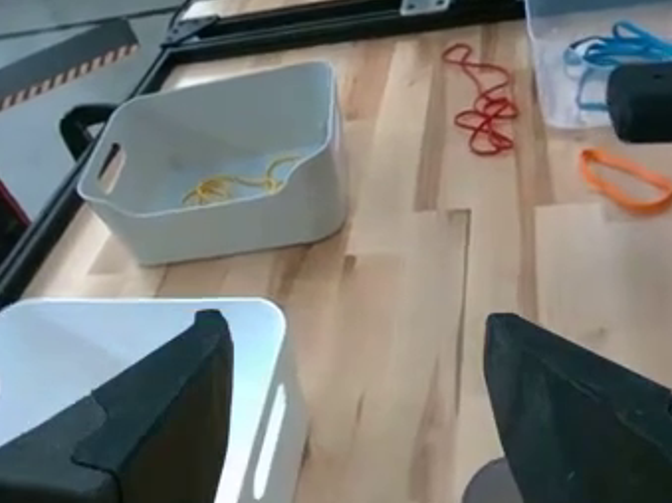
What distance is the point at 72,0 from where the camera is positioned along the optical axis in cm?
367.7

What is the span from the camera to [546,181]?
1.555 ft

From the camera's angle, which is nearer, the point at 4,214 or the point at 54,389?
the point at 54,389

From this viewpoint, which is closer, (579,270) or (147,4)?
(579,270)

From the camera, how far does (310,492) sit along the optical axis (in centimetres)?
34.9

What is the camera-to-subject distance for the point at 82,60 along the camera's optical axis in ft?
9.97

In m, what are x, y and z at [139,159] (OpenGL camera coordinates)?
(-0.173, 0.081, -0.553)

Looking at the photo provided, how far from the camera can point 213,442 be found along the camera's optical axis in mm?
90

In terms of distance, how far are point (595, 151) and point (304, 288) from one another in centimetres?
23.7

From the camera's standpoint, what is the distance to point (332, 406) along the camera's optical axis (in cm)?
38.2

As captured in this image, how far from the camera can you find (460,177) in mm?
499

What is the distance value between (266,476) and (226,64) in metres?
0.53

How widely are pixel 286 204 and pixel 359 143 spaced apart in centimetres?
13.6

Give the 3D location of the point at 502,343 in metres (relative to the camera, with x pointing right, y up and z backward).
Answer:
(0.025, -0.014, -0.100)

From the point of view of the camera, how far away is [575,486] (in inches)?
3.16

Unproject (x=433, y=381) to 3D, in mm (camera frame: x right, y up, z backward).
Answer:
(56, -75, -379)

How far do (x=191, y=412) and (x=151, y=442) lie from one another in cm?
1.3

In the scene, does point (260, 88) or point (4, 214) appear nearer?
point (260, 88)

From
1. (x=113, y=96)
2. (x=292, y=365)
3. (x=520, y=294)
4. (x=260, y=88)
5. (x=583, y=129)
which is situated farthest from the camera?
(x=113, y=96)

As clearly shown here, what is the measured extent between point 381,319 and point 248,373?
0.09 m

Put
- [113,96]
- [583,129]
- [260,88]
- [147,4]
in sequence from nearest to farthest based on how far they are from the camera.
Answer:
[583,129] < [260,88] < [113,96] < [147,4]

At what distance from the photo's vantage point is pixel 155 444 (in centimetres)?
6.7

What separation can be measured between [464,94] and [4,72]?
322.9 cm
